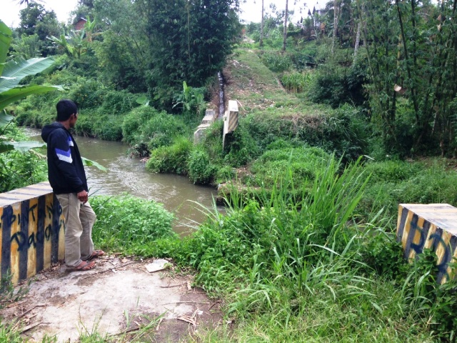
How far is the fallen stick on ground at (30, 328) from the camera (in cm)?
286.9
